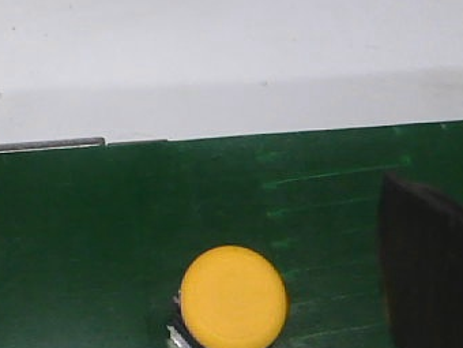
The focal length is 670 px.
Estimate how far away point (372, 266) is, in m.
0.320
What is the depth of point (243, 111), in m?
0.439
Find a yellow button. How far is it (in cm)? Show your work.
Pixel: (234, 294)
Edge pixels: (180, 301), (288, 301)
Apparent span = 288 − 180 = 108 px
Actual span ≈ 3.9 cm
Depth = focal length × actual span ÷ apparent span = 670 × 3.9 ÷ 108 = 24.2 cm
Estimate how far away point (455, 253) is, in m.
0.088
